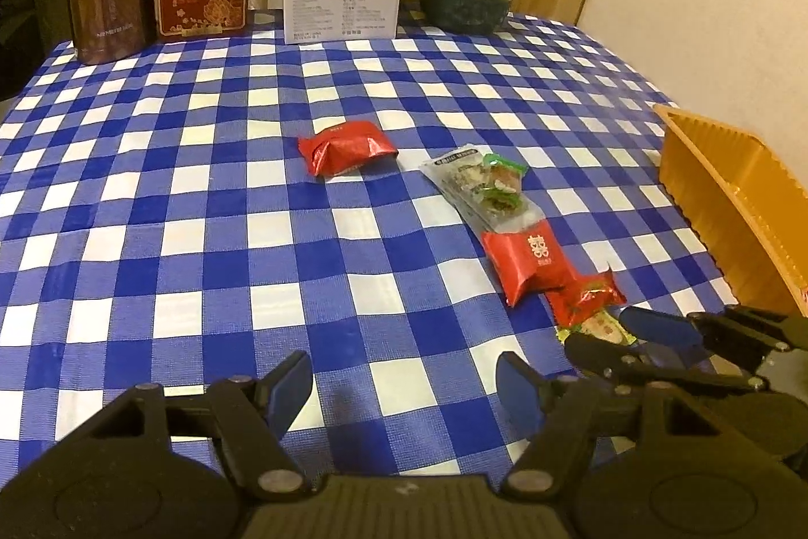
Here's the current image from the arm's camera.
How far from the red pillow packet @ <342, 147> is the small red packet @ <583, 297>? 18.4cm
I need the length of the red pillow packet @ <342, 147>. 5.9cm
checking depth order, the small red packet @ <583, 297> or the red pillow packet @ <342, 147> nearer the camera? The small red packet
